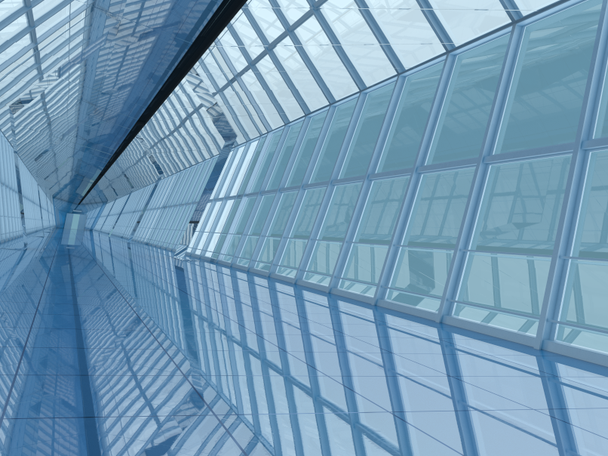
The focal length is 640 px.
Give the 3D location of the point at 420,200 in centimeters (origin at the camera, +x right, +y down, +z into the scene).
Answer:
(663, -153, 3726)

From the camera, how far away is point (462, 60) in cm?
4252

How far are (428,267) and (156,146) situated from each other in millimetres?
18814

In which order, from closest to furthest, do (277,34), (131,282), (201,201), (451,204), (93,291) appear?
1. (277,34)
2. (93,291)
3. (131,282)
4. (201,201)
5. (451,204)

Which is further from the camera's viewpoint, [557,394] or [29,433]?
[557,394]

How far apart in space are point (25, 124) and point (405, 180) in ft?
67.4

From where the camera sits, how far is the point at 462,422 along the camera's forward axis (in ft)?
13.1

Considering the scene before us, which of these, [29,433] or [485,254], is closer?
[29,433]

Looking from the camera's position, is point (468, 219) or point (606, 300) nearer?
point (468, 219)

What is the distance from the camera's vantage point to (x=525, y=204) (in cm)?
4300

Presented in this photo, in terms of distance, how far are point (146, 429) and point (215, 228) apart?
19.5 m

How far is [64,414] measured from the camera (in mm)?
3590

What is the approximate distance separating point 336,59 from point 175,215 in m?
25.8

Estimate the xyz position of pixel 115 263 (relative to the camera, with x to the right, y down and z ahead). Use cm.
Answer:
(-480, 79, 1748)

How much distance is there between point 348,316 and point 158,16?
4.73 metres

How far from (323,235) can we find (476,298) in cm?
1209

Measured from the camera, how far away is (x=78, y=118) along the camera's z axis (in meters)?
19.3

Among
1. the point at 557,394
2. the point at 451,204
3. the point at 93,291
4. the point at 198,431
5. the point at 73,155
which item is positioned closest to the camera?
the point at 198,431

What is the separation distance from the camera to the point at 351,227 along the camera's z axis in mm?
13061

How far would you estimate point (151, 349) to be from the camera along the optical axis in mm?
5555

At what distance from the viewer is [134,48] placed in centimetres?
1033

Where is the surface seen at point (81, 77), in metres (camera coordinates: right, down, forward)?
(-4.77, -3.14, 13.57)

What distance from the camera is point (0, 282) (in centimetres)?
1000
